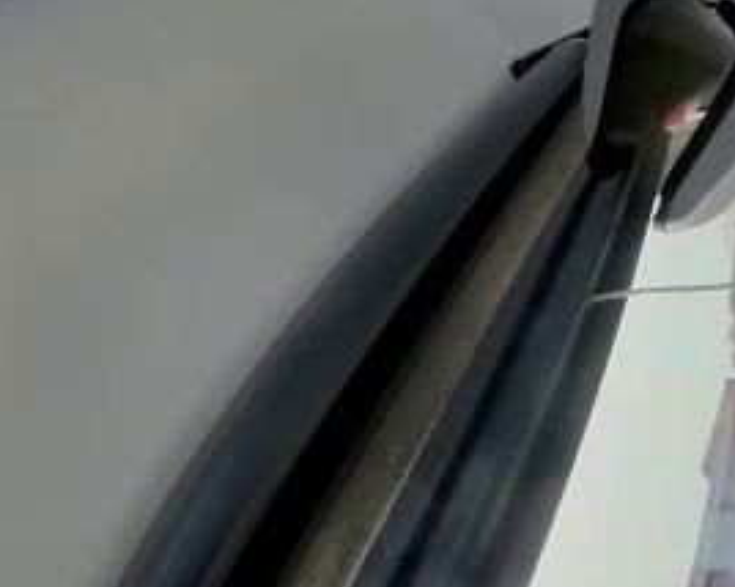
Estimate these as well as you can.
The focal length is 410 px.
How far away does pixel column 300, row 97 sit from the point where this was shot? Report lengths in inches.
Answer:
10.7 inches
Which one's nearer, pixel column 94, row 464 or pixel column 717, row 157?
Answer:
Pixel column 717, row 157
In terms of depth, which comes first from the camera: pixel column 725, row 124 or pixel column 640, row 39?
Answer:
Pixel column 725, row 124
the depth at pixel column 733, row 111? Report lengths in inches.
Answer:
3.9 inches
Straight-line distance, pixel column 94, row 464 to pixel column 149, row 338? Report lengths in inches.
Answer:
2.6 inches
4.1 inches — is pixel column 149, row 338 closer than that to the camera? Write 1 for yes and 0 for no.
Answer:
0
